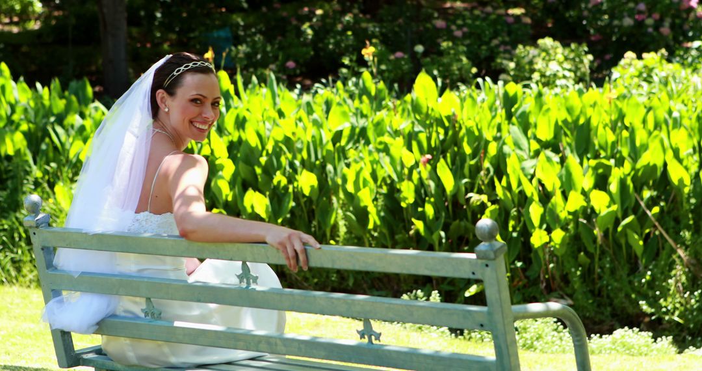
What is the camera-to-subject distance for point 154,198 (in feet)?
8.89

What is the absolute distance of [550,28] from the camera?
12.9 meters

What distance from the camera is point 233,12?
14.2 m

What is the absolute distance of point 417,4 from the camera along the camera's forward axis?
43.8 ft

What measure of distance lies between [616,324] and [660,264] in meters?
0.39

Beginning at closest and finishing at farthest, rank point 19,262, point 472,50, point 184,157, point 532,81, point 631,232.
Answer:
1. point 184,157
2. point 631,232
3. point 19,262
4. point 532,81
5. point 472,50

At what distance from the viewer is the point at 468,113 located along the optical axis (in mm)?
4652

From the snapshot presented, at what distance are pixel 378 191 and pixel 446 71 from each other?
5.99 meters

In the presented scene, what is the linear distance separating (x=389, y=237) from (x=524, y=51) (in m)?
5.94

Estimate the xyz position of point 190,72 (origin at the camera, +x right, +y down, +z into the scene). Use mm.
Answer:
(-488, -343, 2742)

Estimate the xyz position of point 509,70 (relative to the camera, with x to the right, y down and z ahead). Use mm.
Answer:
(1839, -1333, 10461)

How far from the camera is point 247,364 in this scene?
2619mm

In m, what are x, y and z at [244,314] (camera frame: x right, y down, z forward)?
(-0.32, 0.39, 2.70)

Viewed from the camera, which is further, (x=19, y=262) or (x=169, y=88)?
(x=19, y=262)

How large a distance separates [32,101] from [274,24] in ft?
24.8

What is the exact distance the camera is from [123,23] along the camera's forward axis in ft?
34.3

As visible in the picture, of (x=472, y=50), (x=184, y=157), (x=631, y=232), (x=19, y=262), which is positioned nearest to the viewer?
(x=184, y=157)

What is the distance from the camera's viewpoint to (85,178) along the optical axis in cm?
290

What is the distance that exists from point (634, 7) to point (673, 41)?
0.68m

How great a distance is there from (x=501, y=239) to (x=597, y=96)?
1.00 m

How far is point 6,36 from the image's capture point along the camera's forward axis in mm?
13375

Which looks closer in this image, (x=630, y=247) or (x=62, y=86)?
(x=630, y=247)

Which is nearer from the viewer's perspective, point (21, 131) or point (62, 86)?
point (21, 131)
